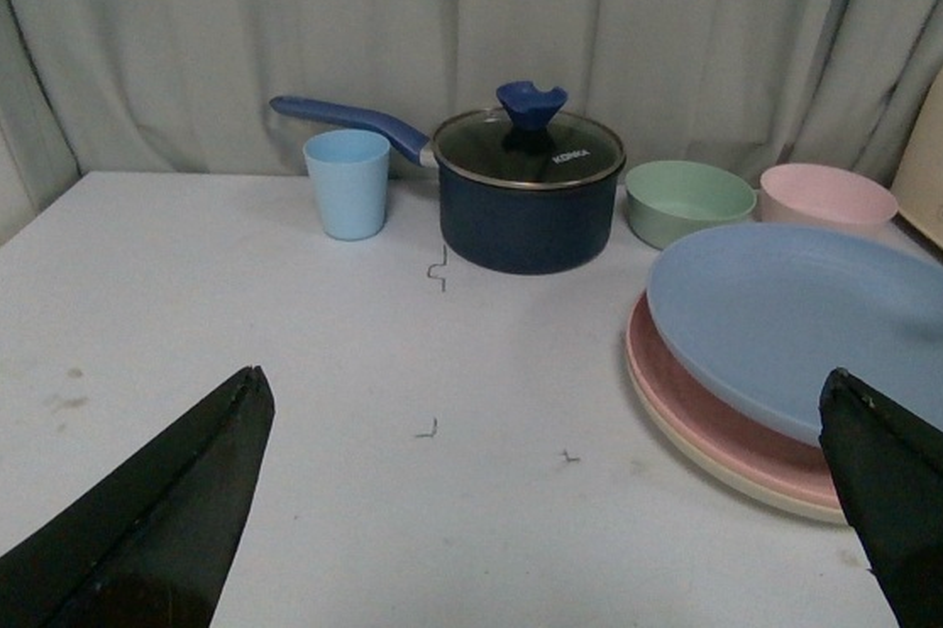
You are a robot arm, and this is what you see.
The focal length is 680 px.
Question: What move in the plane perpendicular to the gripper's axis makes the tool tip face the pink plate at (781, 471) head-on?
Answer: 0.163 meters to the right and 0.230 meters down

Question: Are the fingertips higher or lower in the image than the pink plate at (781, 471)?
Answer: higher

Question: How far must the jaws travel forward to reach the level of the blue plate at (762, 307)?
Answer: about 0.315 meters

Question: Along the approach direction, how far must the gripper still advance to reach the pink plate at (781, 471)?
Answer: about 0.176 meters

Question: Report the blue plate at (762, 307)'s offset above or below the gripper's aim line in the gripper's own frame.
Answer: 0.220 meters down

